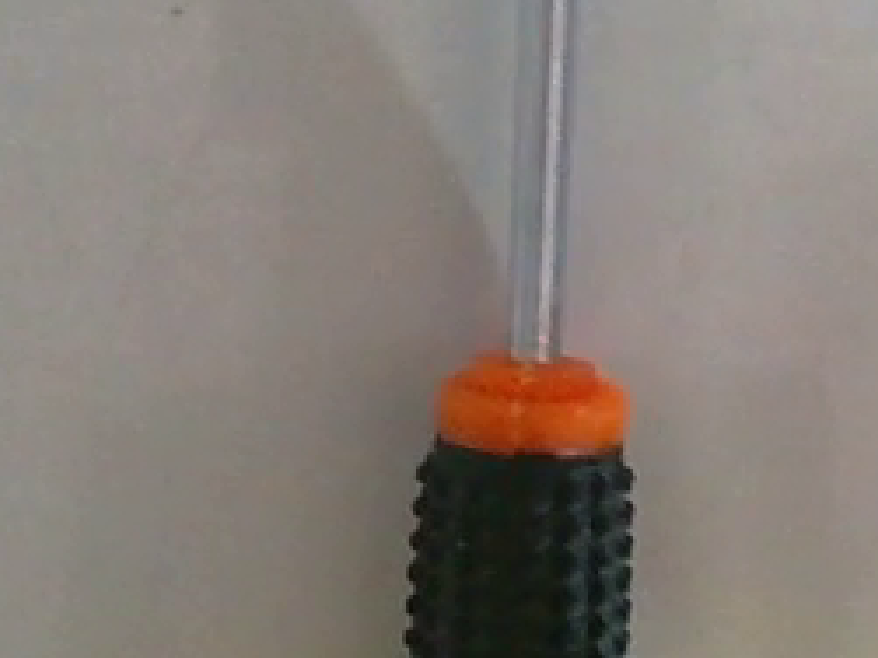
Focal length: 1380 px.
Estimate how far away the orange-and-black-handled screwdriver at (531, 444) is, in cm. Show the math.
Physical size ~ 1.0 cm
Endpoints: (437, 440), (619, 448)
Size in pixels = sqrt((619 - 437)**2 + (448 - 440)**2) = 182 px
Distance from the camera = focal length * physical size / size in pixels = 1380 * 1.0 / 182 = 7.6 cm
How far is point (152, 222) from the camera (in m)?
0.080
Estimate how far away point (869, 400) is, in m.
0.083
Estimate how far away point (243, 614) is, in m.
0.086
